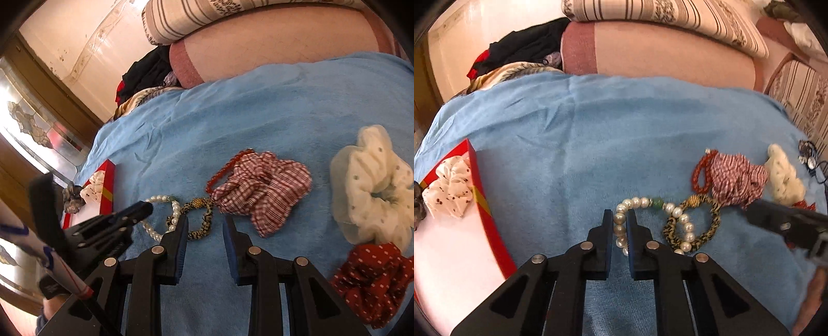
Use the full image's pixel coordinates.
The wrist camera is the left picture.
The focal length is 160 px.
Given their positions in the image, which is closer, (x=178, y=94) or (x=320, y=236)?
(x=320, y=236)

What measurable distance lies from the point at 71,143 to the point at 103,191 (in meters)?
0.946

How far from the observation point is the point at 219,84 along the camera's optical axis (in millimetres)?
360

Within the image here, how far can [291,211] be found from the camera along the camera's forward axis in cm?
12.8

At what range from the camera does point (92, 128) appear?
948 millimetres

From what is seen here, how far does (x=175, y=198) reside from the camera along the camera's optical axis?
209mm

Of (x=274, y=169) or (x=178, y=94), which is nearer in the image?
(x=274, y=169)

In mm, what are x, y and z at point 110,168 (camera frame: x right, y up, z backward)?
(-240, 27, -355)

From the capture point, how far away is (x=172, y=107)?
0.417m

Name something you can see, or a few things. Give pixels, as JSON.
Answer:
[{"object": "red dotted scrunchie", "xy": [373, 282]}, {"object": "cream scrunchie", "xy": [373, 186]}, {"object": "leopard bracelet", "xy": [205, 222]}, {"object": "pearls", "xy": [176, 212]}]

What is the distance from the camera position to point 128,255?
7.70 inches

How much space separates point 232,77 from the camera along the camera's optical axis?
384 millimetres

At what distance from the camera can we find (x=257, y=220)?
0.131 metres

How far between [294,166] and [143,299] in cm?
14.3

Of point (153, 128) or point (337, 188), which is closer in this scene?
point (337, 188)

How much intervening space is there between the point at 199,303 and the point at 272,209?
113mm

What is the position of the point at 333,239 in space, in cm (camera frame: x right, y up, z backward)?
(11.0, -5.1, -9.5)

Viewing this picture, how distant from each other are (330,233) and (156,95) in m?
0.606
